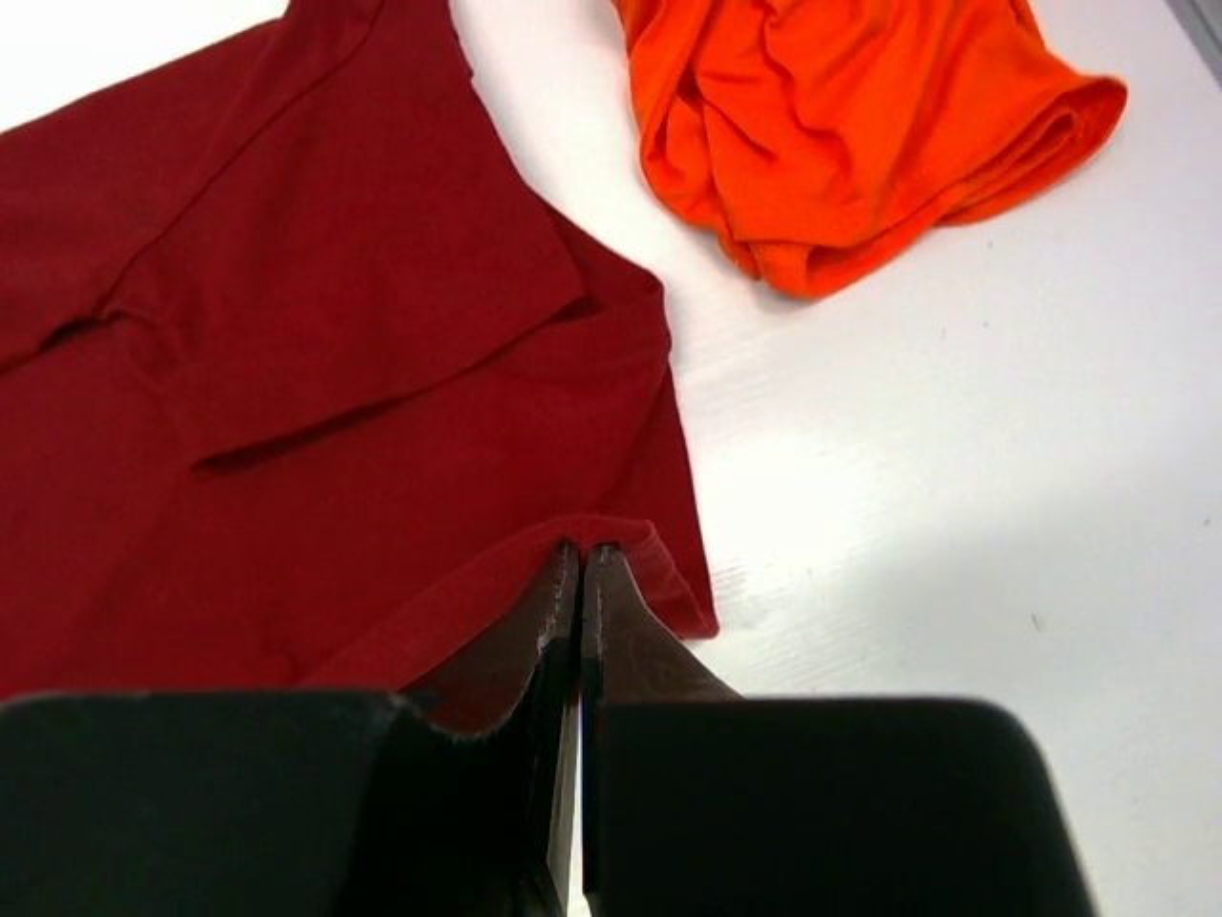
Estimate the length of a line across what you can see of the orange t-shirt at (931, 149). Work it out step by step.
Actual size ≈ 20.1 cm
Endpoints: (640, 149), (1096, 149)
Size in pixels = 1096 − 640 = 456 px
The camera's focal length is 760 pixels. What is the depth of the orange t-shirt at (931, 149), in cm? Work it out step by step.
Distance = focal length × actual size / size in pixels = 760 × 20.1 / 456 = 33.5 cm
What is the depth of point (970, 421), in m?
0.316
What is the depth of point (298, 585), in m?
0.304
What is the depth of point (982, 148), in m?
0.327
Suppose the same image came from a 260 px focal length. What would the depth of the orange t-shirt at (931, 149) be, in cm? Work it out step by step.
Distance = focal length × actual size / size in pixels = 260 × 20.1 / 456 = 11.5 cm
